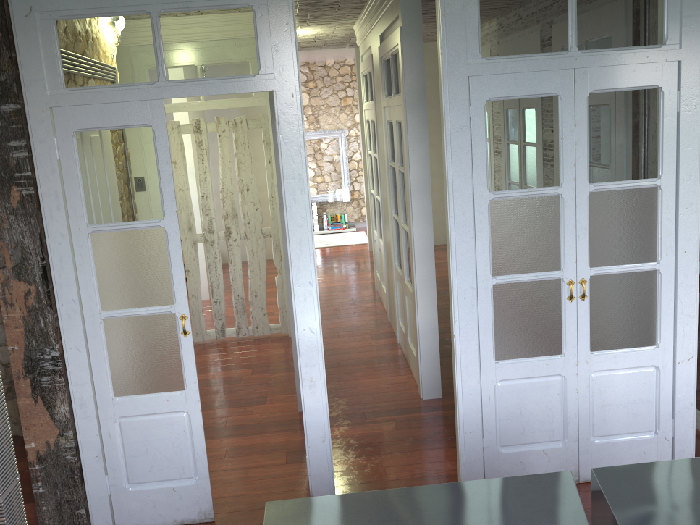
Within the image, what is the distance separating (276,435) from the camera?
4.29m

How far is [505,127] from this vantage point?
309 cm

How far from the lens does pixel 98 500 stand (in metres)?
3.34

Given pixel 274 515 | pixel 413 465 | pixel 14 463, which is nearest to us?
pixel 14 463

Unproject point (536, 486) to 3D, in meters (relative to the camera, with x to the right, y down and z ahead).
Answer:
(0.68, 0.82, 2.40)

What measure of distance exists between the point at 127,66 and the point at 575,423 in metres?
2.88

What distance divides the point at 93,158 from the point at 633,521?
8.72 ft

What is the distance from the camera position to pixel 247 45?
2927 millimetres

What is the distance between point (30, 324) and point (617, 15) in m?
3.20

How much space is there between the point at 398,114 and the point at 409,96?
0.40m

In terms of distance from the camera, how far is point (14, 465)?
1.85 m

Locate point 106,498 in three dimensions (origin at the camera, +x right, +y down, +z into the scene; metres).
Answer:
(-1.25, 1.21, 3.34)

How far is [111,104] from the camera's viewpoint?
293cm

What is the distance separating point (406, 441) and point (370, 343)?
1.79m

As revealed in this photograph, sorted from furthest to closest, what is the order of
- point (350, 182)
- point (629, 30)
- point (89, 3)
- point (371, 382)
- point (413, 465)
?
1. point (350, 182)
2. point (371, 382)
3. point (413, 465)
4. point (629, 30)
5. point (89, 3)

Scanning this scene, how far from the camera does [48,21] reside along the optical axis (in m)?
2.83

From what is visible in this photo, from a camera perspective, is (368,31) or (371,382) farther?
(368,31)

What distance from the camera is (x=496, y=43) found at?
3.00 meters

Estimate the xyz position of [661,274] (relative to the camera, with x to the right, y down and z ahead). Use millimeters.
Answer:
(1594, 58, 3301)

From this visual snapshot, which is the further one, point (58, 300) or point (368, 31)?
point (368, 31)

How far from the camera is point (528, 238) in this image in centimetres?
323

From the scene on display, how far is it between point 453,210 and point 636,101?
104cm

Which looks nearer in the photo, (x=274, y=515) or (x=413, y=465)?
(x=274, y=515)
